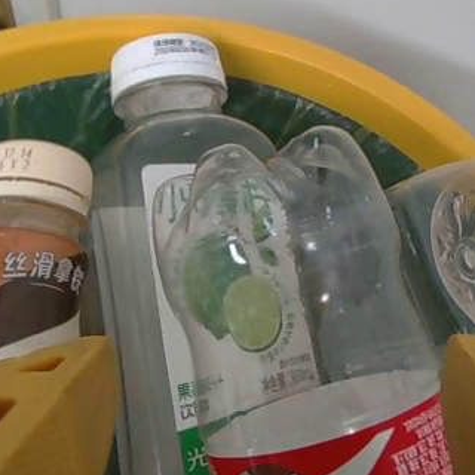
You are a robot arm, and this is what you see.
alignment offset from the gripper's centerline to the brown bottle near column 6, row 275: 7 centimeters left / 2 centimeters down
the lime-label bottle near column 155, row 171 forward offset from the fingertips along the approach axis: 9 centimeters
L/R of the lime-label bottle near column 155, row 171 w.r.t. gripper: Left
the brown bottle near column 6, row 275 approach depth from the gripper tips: 5 centimeters
